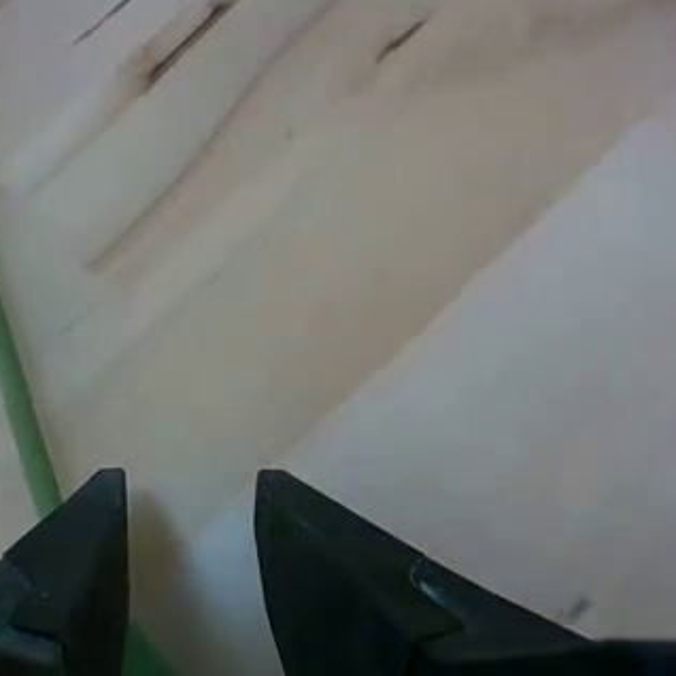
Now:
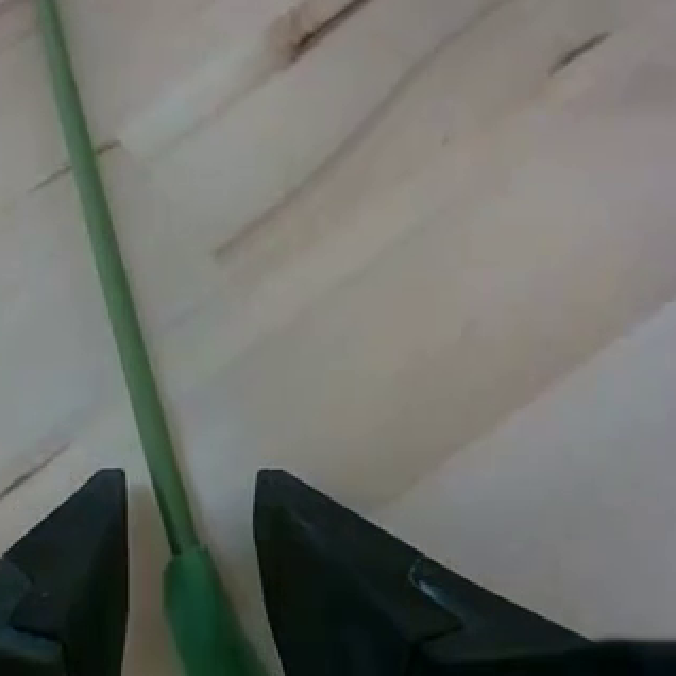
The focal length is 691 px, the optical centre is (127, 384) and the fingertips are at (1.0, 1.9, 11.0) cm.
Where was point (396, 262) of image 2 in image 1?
[255, 251]
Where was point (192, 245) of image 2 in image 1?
[69, 261]
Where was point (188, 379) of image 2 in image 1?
[71, 385]
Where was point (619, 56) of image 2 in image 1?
[436, 40]
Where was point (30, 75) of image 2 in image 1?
out of view
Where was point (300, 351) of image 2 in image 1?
[174, 345]
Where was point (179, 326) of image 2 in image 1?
[63, 335]
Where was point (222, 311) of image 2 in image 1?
[99, 318]
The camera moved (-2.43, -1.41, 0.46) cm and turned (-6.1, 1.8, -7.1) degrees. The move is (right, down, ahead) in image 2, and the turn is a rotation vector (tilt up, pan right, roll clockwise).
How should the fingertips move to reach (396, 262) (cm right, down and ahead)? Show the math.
In image 1: (255, 251)
Lens distortion: small
Without the rotation = (255, 251) rotated by (6.1, -1.8, 7.1) degrees = (256, 190)
Shift in x = 256 - 396 = -140 px
Pixels from centre = 256 - 127 = 129 px
Depth = (focal length * move right - pixels from centre * move ahead) / shift = (691 * (-2.43) - 129 * 0.46) / (-140) = (-1679.13 - 59.34) / (-140) = -1738.47 / (-140) = 12.4 cm
Right of the camera = (x - centre x) * depth / focal length = (396 - 127) * 12.4 / 691 = 4.8 cm
Down from the camera = (y - centre y) * depth / focal length = (262 - 384) * 12.4 / 691 = -2.2 cm
From the fingertips = (right, down, depth) - fingertips = (4.8, -2.2, 12.4) - (1.0, 1.9, 11.0) = (3.8, -4.1, 1.4) cm
Is that point where the fingertips would close? no
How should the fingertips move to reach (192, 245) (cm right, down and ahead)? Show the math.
In image 1: (69, 261)
Lens distortion: small
Without the rotation = (69, 261) rotated by (6.1, -1.8, 7.1) degrees = (66, 175)
Shift in x = 66 - 192 = -126 px
Pixels from centre = 66 - 127 = -61 px
Depth = (focal length * move right - pixels from centre * move ahead) / shift = (691 * (-2.43) - (-61) * 0.46) / (-126) = (-1679.13 - (-28.06)) / (-126) = -1651.07 / (-126) = 13.1 cm
Right of the camera = (x - centre x) * depth / focal length = (192 - 127) * 13.1 / 691 = 1.2 cm
Down from the camera = (y - centre y) * depth / focal length = (245 - 384) * 13.1 / 691 = -2.6 cm
From the fingertips = (right, down, depth) - fingertips = (1.2, -2.6, 13.1) - (1.0, 1.9, 11.0) = (0.2, -4.5, 2.1) cm
Is that point where the fingertips would close? no
